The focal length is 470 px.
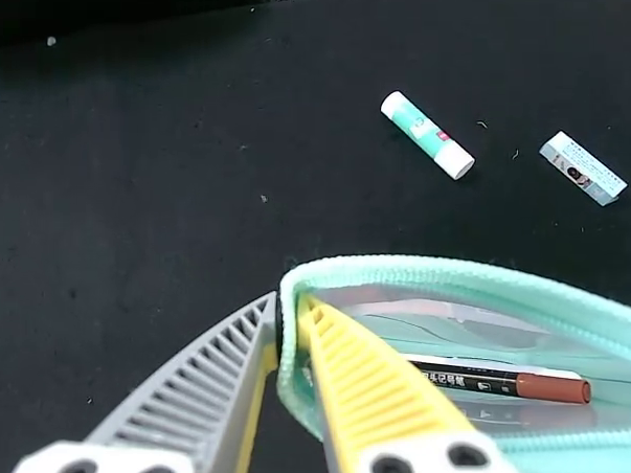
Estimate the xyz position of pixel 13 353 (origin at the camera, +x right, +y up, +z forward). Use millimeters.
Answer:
(-176, -68, 277)

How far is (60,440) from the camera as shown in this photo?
26.7 cm

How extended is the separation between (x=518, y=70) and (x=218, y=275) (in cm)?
23.2

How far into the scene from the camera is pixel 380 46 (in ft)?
1.03

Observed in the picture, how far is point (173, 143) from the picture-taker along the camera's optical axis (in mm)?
302

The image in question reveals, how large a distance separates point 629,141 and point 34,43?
0.39 metres

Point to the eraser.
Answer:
(583, 169)

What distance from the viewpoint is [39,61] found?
0.32 m

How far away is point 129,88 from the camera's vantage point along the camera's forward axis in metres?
0.31

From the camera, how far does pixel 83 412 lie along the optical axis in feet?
0.89

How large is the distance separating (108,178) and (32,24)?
125 millimetres

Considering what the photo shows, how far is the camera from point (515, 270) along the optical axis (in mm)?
284

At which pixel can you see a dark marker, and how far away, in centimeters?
(502, 384), 21.7 centimeters

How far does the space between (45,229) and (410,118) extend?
236mm

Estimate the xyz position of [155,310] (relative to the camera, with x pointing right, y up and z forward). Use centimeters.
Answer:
(-9.5, -4.4, 28.1)

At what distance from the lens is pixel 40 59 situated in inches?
12.44

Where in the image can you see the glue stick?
(426, 135)

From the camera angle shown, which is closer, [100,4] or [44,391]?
[44,391]
